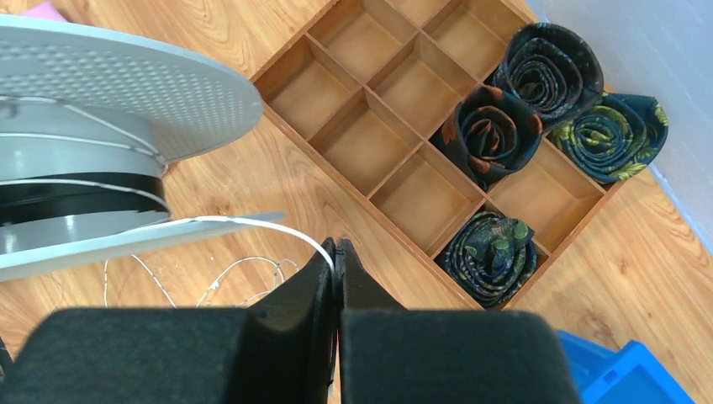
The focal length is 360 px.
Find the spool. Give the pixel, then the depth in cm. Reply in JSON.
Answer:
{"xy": [109, 76], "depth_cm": 13.0}

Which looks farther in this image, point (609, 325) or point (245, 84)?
point (609, 325)

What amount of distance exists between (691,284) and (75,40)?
1.818 feet

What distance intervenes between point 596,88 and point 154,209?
372 millimetres

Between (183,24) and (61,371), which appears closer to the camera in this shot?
(61,371)

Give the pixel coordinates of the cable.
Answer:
[235,220]

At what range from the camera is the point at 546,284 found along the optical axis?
39.3cm

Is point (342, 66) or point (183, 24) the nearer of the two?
point (342, 66)

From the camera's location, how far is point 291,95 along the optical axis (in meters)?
0.413

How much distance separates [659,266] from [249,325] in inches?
19.86

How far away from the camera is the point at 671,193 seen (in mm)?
399

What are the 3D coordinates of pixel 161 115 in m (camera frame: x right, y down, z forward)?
(-0.092, -0.040, 0.173)

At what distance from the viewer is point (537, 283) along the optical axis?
39.3 centimetres

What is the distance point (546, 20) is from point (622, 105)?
0.464ft

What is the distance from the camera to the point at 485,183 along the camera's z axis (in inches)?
14.31

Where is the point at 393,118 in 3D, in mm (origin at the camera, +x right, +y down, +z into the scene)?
(42, -85, 378)

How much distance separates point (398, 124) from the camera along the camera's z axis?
37.8cm

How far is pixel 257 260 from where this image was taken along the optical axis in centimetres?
39.8

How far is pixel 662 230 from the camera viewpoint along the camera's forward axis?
0.399 m
